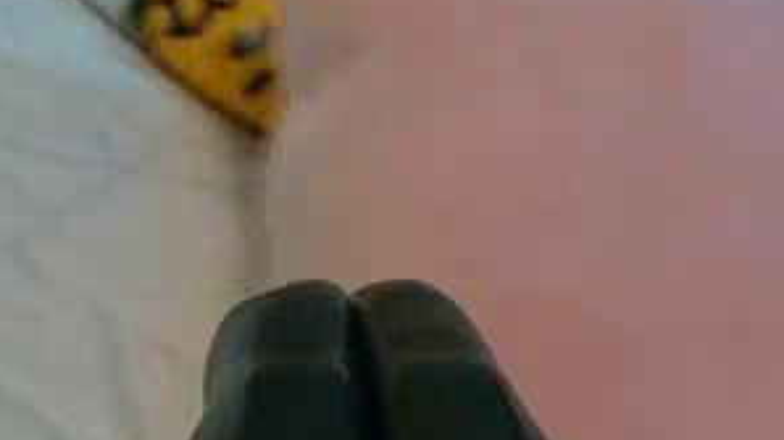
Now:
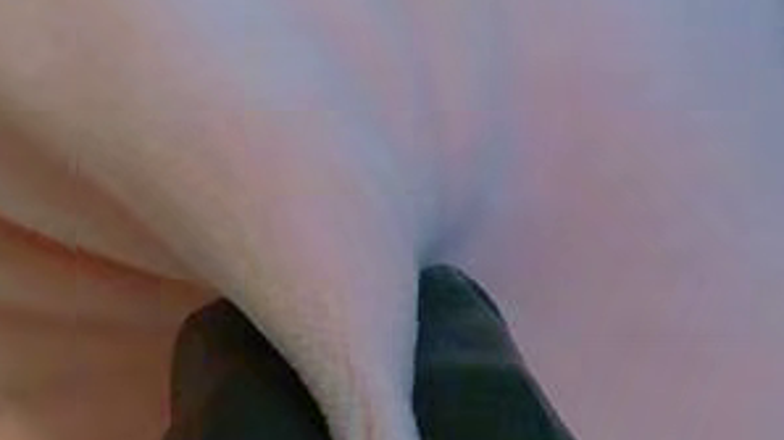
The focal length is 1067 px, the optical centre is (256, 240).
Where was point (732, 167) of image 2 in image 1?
out of view
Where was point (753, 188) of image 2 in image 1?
out of view
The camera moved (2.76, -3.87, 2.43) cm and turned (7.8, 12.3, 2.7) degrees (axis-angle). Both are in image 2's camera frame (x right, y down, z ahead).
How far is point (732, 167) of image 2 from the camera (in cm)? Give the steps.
Match in image 1: out of view, so can't triangulate
Depth by eye: about 12.8 cm
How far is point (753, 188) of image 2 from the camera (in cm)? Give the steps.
Match in image 1: out of view, so can't triangulate
Depth by eye: about 12.9 cm
